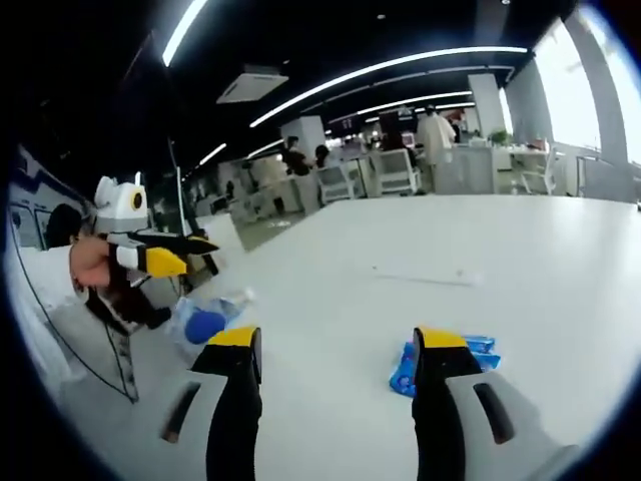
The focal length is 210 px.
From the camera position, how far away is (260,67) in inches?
88.94

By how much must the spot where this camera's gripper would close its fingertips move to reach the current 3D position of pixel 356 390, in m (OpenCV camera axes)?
(0.020, 0.147, 0.091)

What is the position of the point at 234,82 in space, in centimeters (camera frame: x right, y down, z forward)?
(-137.8, -214.3, 220.1)

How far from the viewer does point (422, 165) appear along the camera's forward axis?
2617 mm

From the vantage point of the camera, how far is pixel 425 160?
8.075 feet

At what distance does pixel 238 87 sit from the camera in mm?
2382

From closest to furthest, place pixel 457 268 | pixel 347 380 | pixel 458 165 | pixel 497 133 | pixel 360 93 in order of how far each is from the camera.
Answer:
pixel 347 380 < pixel 457 268 < pixel 458 165 < pixel 497 133 < pixel 360 93

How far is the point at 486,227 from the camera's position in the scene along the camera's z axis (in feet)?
1.619

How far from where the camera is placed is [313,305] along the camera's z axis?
0.411 metres

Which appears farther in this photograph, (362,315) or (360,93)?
(360,93)

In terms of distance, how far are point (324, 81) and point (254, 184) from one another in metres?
3.022

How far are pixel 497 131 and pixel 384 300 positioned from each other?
354.3 cm

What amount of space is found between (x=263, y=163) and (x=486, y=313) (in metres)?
5.580

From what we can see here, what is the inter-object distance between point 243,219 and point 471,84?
6.597 metres

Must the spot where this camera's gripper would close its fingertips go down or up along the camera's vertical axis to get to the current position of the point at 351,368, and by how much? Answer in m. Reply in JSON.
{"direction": "down", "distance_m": 0.134}

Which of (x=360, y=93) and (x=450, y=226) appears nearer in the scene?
(x=450, y=226)

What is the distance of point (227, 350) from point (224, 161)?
5.945m

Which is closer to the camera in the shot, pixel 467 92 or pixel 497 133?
pixel 497 133

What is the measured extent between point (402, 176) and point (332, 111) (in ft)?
13.366

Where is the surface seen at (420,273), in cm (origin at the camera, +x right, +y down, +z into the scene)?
(18.6, 8.3, 41.6)

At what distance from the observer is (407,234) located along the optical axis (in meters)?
0.594

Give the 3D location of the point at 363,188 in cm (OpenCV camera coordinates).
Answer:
(53.9, -78.5, 361.8)

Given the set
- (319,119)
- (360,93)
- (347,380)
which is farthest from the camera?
(319,119)

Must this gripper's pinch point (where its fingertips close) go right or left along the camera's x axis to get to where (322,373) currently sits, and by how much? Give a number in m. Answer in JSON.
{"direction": "left", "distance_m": 0.026}

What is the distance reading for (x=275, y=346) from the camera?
1.059 ft

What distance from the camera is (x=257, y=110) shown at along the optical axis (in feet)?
13.599

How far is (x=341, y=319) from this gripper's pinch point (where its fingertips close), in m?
0.247
